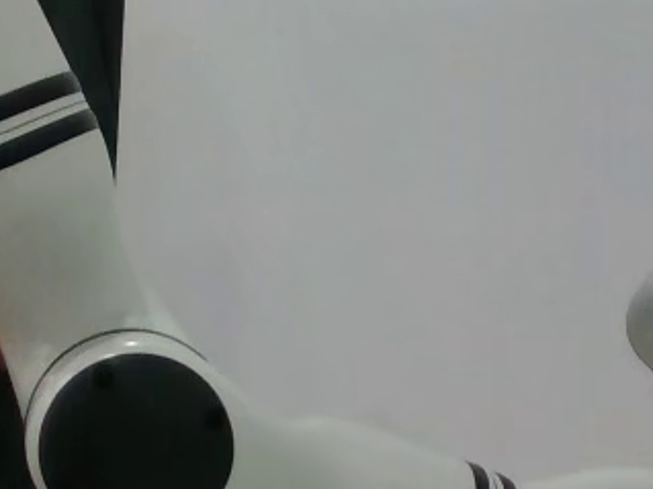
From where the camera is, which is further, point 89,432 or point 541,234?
point 541,234

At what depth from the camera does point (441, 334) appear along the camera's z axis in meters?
0.702

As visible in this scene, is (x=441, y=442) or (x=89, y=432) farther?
(x=441, y=442)

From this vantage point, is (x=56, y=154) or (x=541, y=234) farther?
(x=541, y=234)

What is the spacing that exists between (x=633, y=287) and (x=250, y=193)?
8.78 inches

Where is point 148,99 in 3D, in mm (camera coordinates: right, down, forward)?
(-104, -85, 733)

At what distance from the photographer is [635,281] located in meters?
0.683

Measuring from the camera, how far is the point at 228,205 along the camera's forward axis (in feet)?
2.376

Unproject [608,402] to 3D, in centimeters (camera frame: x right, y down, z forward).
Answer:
(15.7, 8.8, 68.6)

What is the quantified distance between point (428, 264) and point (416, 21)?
0.450 feet

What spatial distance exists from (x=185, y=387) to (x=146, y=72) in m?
0.401

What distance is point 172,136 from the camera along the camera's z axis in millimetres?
730

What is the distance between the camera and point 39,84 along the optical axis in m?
0.366

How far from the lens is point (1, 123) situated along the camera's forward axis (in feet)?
1.175

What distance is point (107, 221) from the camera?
378 millimetres

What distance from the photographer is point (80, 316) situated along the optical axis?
371mm

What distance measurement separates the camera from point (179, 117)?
729 mm

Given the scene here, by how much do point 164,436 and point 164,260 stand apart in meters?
0.375

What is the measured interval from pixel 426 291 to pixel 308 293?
0.069 m

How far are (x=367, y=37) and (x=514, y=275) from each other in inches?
6.24

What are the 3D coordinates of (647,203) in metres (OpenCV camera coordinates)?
(0.176, -0.022, 0.682)
